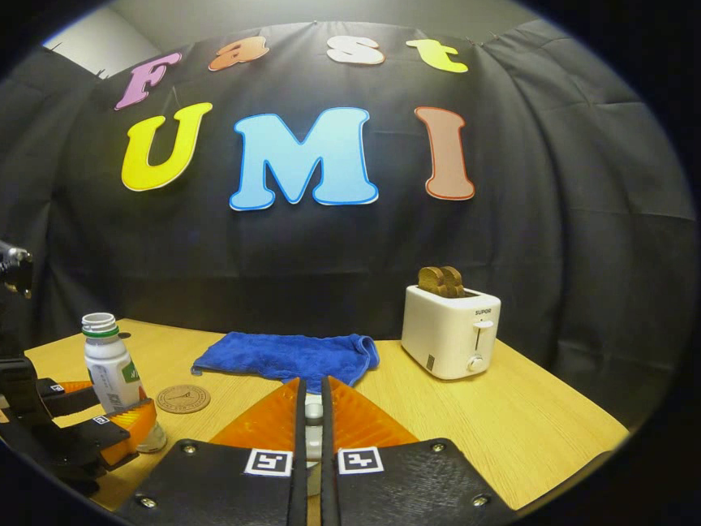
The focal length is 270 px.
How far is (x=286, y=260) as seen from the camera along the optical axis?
0.641 meters

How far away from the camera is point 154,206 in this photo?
0.604 m

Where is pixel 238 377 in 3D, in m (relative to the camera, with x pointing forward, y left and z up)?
(0.427, 0.210, -0.256)

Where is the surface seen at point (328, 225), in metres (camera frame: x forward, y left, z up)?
(0.639, 0.052, 0.106)

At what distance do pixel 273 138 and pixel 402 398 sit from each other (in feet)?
2.447

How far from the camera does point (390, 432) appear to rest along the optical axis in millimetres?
81

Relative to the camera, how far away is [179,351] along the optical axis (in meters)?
0.504

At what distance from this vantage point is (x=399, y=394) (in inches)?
15.41

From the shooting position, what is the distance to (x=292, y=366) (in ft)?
1.509

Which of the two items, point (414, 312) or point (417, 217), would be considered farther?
point (417, 217)

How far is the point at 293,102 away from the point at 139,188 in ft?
1.820

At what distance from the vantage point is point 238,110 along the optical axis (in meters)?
0.600

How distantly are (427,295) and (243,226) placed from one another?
48.4 centimetres

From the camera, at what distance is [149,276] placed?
622mm

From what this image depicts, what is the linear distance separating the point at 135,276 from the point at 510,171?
1.225 meters

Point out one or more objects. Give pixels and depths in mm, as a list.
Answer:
- coaster (183, 398): 316 mm

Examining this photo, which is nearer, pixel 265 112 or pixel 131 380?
pixel 131 380

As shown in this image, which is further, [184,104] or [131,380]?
[184,104]
